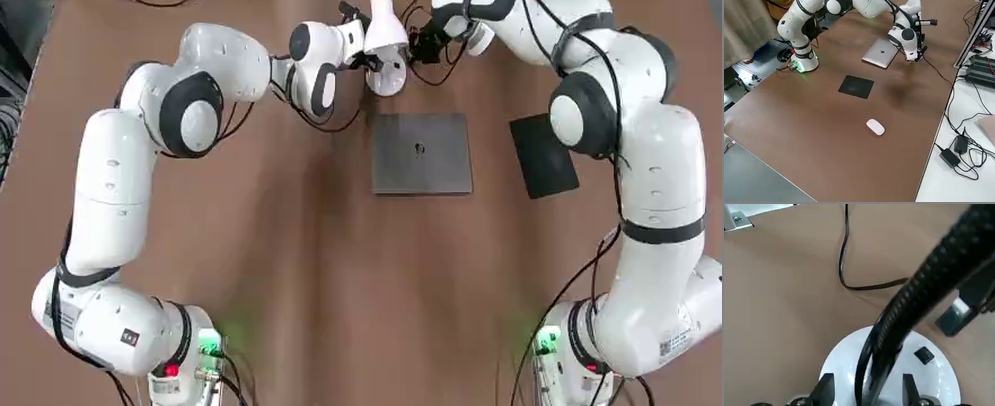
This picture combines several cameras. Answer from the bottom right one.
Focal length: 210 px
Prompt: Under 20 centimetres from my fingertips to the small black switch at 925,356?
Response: Yes.

